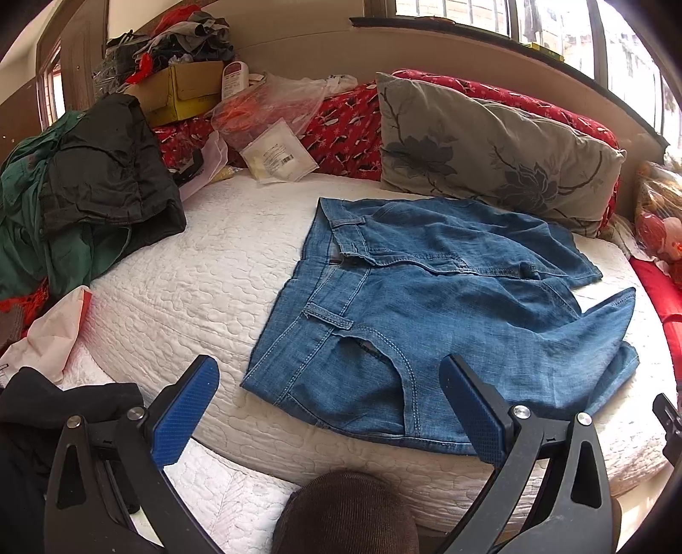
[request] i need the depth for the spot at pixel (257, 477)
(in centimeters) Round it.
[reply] 21 centimeters
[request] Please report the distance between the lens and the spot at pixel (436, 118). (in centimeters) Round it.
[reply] 43 centimeters
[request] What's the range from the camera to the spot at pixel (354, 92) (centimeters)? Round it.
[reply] 58 centimeters
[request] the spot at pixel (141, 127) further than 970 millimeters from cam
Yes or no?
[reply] No
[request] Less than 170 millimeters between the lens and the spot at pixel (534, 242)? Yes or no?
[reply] No
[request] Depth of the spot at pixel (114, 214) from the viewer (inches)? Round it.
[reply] 14 inches
